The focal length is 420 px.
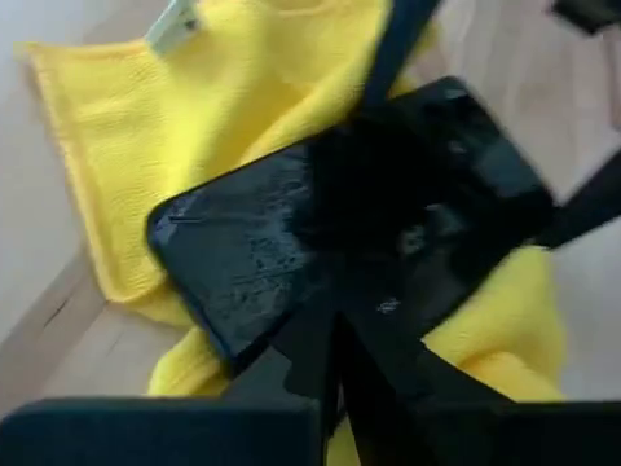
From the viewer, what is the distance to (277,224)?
0.391 feet

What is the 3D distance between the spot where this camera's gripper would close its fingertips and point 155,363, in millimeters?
52

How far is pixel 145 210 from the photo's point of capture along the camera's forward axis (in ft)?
0.421

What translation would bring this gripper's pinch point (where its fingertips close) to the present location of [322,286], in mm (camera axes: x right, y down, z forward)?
(-3, -5, 7)

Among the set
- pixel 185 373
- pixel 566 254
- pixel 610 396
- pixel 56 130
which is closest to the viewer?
pixel 185 373

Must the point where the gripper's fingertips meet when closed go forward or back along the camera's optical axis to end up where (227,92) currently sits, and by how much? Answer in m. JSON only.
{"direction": "forward", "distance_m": 0.029}

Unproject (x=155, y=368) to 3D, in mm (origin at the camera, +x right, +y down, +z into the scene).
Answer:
(-42, 37, 112)

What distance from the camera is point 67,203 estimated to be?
124 millimetres

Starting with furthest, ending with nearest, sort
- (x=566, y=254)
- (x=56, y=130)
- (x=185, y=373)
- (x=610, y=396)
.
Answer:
(x=566, y=254)
(x=610, y=396)
(x=56, y=130)
(x=185, y=373)

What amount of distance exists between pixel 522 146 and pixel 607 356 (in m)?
0.116

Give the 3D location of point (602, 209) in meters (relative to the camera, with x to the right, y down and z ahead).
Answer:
(0.096, -0.008, 0.141)

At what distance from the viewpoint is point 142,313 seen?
0.118 meters

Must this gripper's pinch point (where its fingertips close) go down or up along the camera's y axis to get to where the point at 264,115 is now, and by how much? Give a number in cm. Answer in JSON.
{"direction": "up", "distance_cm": 6.0}

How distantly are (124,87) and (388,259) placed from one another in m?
0.107

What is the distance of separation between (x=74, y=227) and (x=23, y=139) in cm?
3.4

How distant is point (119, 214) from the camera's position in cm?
12.6

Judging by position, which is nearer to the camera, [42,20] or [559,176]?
[42,20]

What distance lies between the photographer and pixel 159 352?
0.116 meters

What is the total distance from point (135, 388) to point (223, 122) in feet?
0.276

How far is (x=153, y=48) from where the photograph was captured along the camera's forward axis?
15.1 centimetres

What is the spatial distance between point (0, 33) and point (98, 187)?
69 millimetres

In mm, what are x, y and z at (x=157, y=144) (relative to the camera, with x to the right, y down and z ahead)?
(-51, -30, 138)

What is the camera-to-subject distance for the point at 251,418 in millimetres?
35

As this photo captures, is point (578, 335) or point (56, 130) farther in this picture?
point (578, 335)

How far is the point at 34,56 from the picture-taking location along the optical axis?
5.43 inches

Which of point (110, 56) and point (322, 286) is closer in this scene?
point (322, 286)
